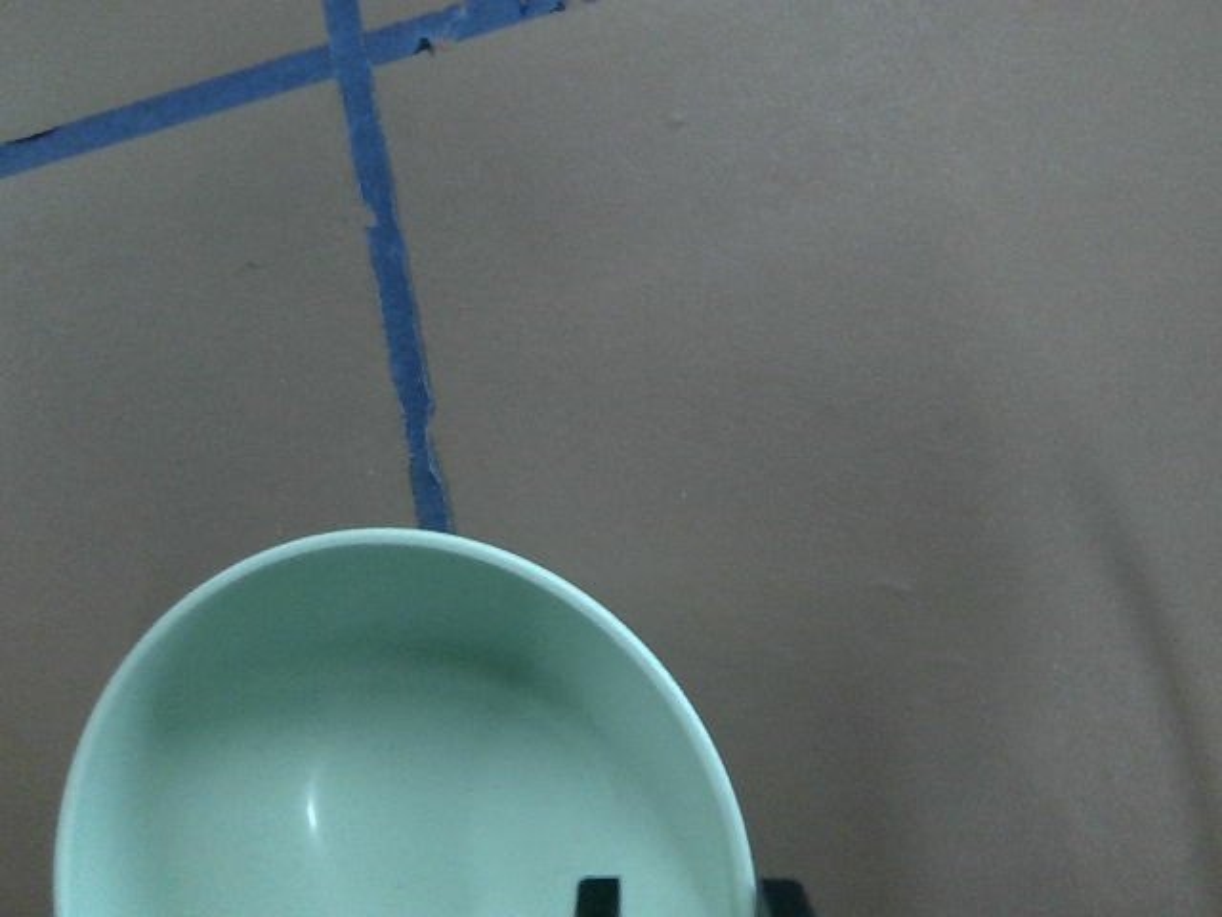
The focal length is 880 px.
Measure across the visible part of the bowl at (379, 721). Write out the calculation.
Actual span ≈ 12.4 cm
Edges: (88, 723), (699, 723)
Span in pixels = 699 − 88 = 611 px
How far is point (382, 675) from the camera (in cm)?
20.5
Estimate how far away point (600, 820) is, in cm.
20.0
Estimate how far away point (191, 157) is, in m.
0.242
